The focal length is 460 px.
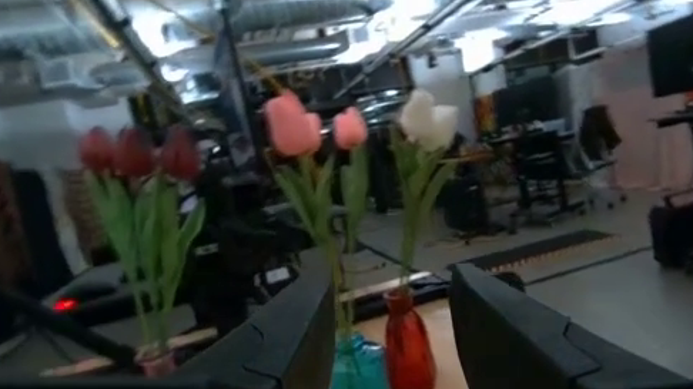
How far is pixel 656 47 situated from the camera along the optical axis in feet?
8.62

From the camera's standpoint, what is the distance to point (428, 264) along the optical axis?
3.95m

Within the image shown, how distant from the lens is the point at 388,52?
213.99 inches

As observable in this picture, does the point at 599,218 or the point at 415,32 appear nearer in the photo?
the point at 599,218

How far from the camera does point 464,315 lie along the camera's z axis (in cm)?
9.3

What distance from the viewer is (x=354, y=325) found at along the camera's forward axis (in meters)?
0.75

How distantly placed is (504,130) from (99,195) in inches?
183.68

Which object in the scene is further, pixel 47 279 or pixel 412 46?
pixel 412 46

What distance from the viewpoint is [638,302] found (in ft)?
7.97

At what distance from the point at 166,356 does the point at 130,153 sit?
178 mm

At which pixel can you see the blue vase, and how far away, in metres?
[361,386], 0.436 metres

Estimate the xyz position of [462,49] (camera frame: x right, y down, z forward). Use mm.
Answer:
(1368, -1710, 5436)

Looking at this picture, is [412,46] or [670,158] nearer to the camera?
[670,158]

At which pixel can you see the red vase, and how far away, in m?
[408,341], 0.517 m

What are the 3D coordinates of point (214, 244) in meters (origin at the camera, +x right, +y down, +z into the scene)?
(-0.160, 0.061, 0.562)

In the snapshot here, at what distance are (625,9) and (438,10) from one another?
214.5 cm

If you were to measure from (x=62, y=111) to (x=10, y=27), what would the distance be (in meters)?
1.17

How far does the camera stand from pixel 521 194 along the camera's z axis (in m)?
4.90

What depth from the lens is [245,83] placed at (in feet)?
3.65
